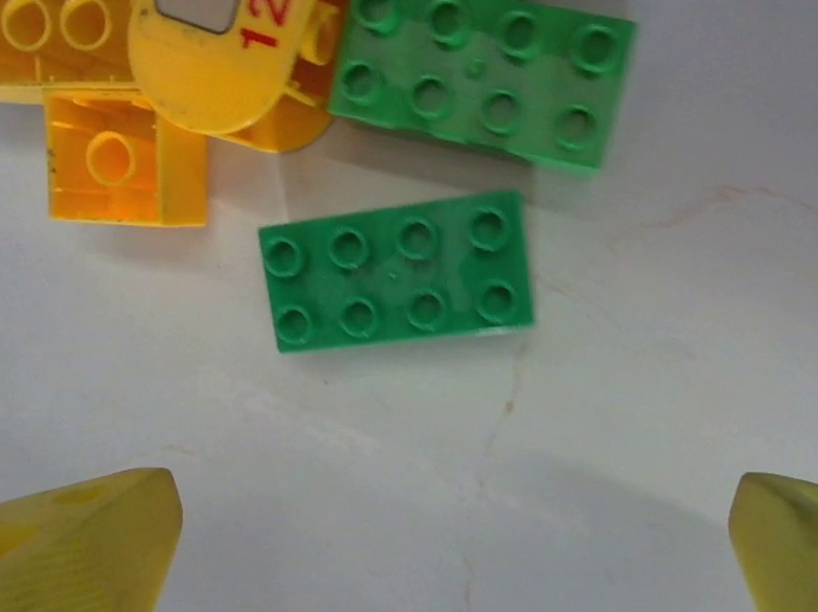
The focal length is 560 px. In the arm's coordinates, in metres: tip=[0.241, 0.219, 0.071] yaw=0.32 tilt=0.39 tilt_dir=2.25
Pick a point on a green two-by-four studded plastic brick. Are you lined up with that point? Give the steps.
Green two-by-four studded plastic brick: pixel (397, 289)
Going straight down, the gripper lands at: (485, 402)
Offset right in the image ≈ -0.019 m
Offset up in the image ≈ 0.032 m
Image right, in the arm's axes = (cos(yaw), sin(yaw)) = (cos(0.32), sin(0.32)) = (0.949, 0.315)
Image up, in the arm's axes = (-sin(yaw), cos(yaw)) = (-0.315, 0.949)
Move = offset right · image right + offset up · image up = -0.019 · (0.949, 0.315) + 0.032 · (-0.315, 0.949) = (-0.028, 0.024) m
New position = tip + move = (0.241, 0.219) + (-0.028, 0.024) = (0.213, 0.243) m
Length of the move = √((-0.028)² + 0.024²) = 0.037 m
Lined up (within 0.02 m)? 0.037 ≥ 0.02, so no
